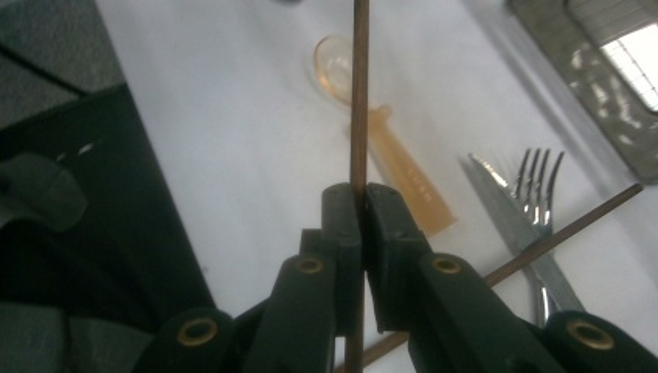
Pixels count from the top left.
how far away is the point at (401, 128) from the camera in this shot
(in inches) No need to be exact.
Roughly 8 in.
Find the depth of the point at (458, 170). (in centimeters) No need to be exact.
Roughly 20 cm.
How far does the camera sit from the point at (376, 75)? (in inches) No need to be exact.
Roughly 8 in.
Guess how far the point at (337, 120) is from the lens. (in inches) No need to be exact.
Roughly 8 in.
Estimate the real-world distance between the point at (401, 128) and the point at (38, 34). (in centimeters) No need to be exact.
Roughly 119 cm.
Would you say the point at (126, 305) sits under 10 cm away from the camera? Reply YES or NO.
NO.
